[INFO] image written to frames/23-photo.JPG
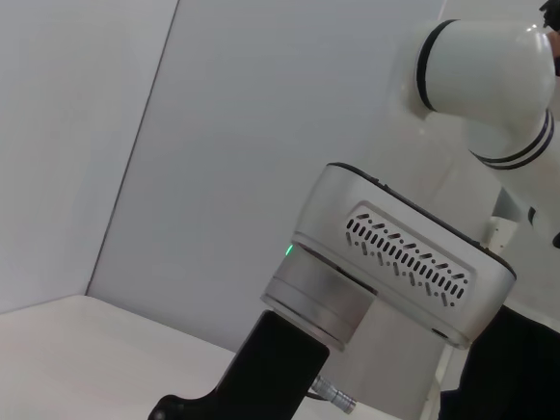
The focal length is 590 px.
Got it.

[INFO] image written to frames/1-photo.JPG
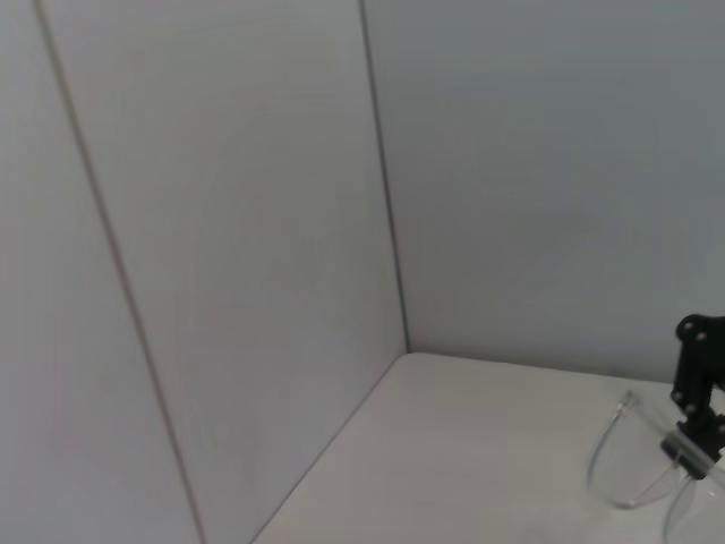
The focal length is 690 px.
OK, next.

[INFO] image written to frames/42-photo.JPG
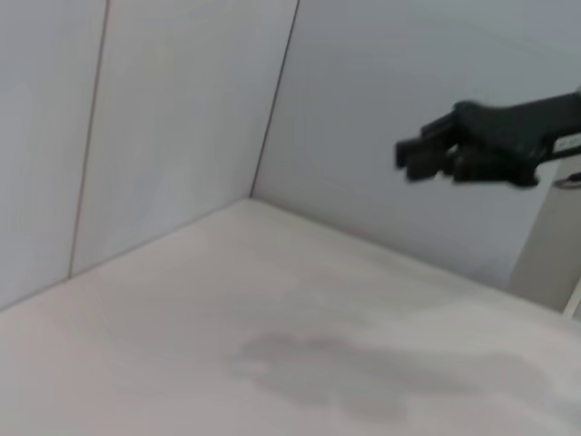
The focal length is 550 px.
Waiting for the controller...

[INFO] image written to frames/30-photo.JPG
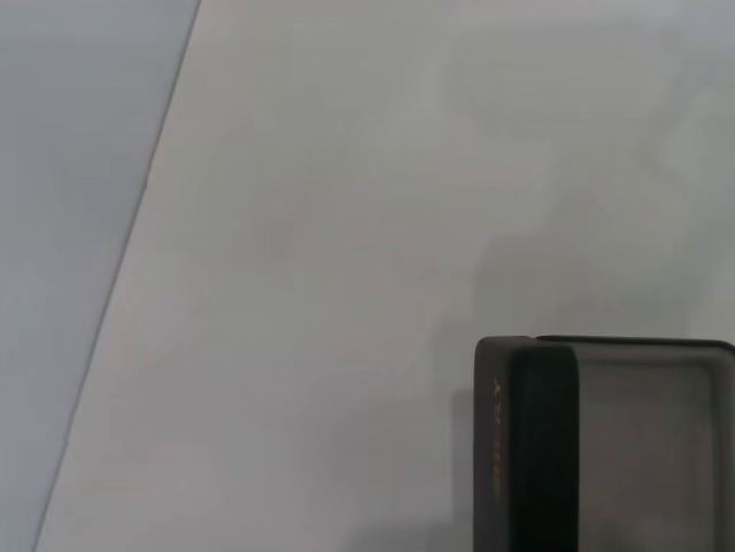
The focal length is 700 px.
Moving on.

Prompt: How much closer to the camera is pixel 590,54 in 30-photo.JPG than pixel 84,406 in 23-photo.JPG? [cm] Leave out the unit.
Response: 25.9

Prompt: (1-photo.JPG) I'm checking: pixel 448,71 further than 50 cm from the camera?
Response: yep

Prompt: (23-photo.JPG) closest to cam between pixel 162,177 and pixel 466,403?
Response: pixel 162,177

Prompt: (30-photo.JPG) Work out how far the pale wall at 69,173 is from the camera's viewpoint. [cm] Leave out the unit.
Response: 38.9

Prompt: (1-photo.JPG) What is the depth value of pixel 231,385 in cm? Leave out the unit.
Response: 57.0

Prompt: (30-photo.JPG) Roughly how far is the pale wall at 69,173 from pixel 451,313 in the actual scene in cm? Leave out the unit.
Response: 22.6

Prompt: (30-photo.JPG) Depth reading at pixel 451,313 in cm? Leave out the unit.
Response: 32.2

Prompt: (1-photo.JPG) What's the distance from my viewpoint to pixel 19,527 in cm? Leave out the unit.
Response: 40.0

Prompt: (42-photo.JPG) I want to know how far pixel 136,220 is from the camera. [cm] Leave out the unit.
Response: 57.9

